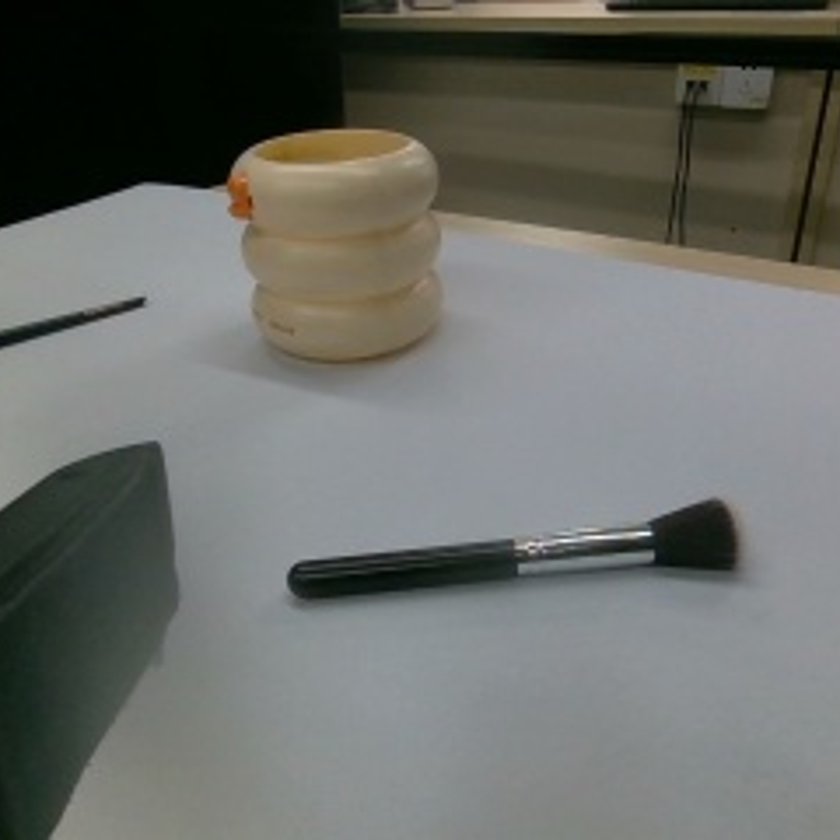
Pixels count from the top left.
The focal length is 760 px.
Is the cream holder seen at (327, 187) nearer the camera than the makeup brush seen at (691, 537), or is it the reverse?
The makeup brush is in front.
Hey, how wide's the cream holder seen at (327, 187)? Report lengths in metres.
0.097 m, roughly.
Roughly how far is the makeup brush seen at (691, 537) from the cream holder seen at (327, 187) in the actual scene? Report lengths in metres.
approx 0.215 m
